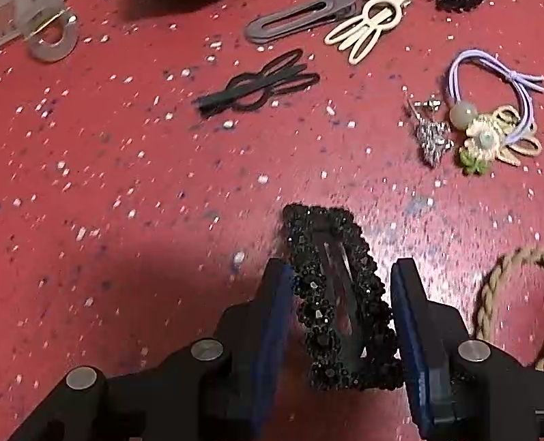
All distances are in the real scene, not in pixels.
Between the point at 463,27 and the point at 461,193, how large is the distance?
9.5cm

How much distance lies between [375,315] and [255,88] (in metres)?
0.110

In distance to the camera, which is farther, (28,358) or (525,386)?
(28,358)

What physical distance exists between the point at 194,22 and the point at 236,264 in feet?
0.394

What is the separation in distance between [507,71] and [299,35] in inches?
4.18

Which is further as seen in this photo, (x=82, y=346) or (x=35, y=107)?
(x=35, y=107)

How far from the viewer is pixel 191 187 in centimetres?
17.2

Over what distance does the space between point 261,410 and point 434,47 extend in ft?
0.602

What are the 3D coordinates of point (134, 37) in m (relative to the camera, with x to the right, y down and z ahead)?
(-0.073, -0.089, 0.191)

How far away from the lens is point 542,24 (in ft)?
0.627

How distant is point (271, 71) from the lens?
184 millimetres

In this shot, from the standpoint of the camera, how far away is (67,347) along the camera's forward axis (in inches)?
6.22

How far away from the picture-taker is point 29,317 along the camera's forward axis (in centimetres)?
16.1

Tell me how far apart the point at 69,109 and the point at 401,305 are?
170 millimetres

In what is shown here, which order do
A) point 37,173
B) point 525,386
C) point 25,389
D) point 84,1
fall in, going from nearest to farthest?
point 525,386
point 25,389
point 37,173
point 84,1

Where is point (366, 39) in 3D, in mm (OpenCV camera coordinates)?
(44, -87, 186)

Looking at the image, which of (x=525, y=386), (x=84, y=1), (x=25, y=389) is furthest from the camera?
(x=84, y=1)

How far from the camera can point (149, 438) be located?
0.207ft

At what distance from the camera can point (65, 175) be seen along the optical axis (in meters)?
0.176

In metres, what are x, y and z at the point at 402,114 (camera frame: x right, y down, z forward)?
(0.058, -0.047, 0.178)

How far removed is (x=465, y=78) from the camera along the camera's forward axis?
181 mm

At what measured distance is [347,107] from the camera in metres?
0.179
